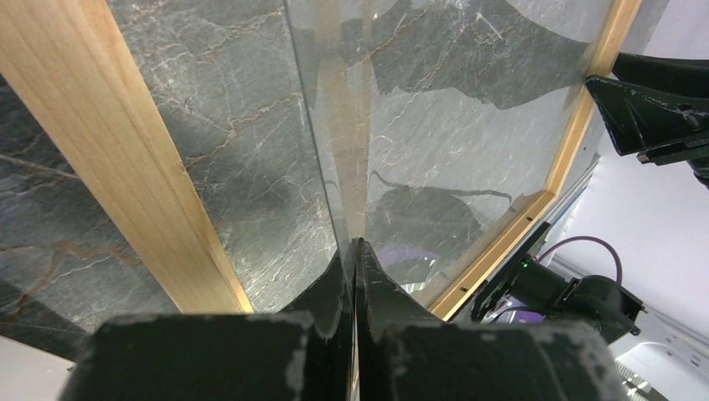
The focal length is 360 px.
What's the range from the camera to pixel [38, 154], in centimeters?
around 7.8 cm
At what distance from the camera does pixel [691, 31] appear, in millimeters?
around 490 mm
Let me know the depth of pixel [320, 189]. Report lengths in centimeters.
around 15.0 cm
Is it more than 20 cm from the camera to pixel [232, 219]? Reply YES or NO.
NO
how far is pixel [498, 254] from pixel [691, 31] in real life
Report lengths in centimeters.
around 43.0 cm
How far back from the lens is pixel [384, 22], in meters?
around 0.131 m
